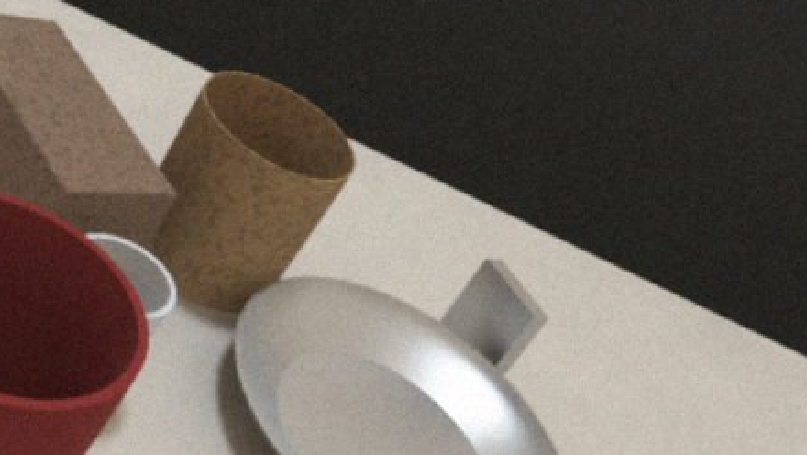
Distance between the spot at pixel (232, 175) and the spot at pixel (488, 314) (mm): 191
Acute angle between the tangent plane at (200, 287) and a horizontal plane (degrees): 88
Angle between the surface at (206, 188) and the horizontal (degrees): 89
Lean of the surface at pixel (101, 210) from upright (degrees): 0
